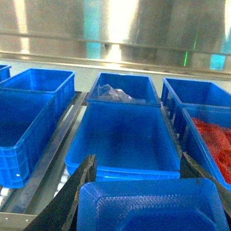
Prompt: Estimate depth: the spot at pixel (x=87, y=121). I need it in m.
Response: 0.763 meters

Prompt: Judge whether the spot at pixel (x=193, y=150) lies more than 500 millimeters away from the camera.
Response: yes

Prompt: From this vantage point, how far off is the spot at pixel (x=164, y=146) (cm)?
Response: 68.7 centimeters

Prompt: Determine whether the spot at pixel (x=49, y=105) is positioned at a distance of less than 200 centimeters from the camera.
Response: yes

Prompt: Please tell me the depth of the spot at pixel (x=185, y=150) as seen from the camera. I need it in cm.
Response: 82.6 centimeters

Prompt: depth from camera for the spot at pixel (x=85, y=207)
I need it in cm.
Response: 6.8 centimeters

